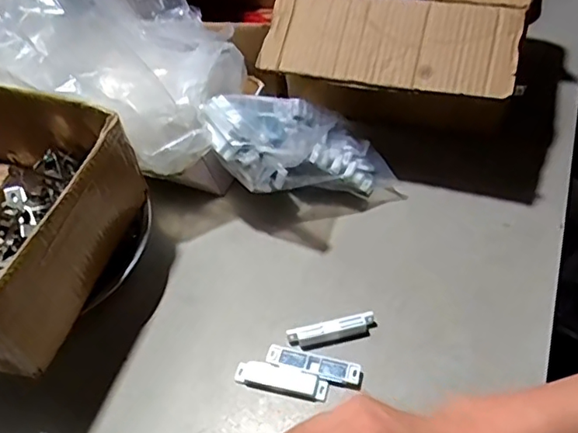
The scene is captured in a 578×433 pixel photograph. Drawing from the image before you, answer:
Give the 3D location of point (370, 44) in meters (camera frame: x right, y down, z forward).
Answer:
(0.091, -0.193, 0.619)

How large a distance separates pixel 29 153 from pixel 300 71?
33.6cm

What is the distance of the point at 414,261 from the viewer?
0.637 m

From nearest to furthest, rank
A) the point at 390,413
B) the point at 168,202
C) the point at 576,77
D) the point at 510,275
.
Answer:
the point at 390,413 < the point at 510,275 < the point at 168,202 < the point at 576,77

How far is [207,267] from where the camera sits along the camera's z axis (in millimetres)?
659

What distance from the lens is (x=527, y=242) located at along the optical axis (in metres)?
0.639

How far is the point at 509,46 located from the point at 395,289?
28.4 centimetres

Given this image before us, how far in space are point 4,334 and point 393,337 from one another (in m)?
0.368

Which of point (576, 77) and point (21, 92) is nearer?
point (21, 92)

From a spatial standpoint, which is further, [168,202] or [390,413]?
[168,202]

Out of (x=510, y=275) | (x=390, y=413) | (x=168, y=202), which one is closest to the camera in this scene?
(x=390, y=413)

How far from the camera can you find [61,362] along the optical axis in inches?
24.73

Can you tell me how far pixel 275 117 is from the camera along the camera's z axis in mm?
647

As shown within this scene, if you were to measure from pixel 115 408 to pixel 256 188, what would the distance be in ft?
0.914

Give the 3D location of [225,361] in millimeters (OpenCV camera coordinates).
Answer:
(-66, 152, 579)

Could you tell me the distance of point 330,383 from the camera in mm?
547

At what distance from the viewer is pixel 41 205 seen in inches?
22.49

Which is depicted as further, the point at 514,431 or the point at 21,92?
the point at 21,92

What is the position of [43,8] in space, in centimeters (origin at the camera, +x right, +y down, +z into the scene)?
(-24.3, -20.6, 54.7)

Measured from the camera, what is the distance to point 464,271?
2.069ft

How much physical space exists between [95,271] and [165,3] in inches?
15.01

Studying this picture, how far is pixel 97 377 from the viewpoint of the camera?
2.093 ft

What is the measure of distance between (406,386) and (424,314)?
0.083 m
